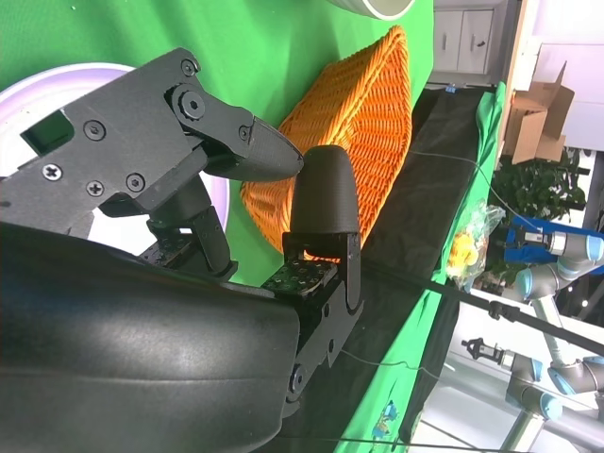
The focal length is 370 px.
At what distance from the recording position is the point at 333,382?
0.85 meters

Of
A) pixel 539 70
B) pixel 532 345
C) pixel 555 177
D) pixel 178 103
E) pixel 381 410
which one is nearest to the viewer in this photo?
pixel 178 103

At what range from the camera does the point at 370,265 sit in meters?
1.00

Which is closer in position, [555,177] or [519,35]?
[519,35]

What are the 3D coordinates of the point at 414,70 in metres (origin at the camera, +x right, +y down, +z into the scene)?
(0.214, -0.307, 0.722)

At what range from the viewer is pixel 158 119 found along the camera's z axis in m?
0.10

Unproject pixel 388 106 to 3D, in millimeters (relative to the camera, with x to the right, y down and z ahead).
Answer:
(114, -166, 509)

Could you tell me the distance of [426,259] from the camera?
996 millimetres

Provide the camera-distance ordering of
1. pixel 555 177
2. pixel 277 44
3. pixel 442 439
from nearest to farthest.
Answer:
1. pixel 277 44
2. pixel 442 439
3. pixel 555 177

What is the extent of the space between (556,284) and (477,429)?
716 mm

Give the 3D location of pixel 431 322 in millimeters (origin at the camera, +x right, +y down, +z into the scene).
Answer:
(362, 281, 1059)

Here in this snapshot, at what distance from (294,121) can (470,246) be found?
34.66 inches

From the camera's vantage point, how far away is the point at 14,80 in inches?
7.53

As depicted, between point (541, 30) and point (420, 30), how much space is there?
2.12 metres

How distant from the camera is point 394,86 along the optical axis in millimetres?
479

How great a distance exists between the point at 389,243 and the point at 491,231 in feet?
1.13

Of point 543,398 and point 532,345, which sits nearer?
point 543,398

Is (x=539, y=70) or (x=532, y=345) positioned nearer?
(x=532, y=345)

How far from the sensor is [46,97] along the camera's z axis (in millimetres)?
200

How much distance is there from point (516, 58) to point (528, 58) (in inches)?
7.29

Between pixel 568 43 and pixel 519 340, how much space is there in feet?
6.23

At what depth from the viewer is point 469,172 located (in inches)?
44.36

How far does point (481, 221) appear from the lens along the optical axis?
3.621ft
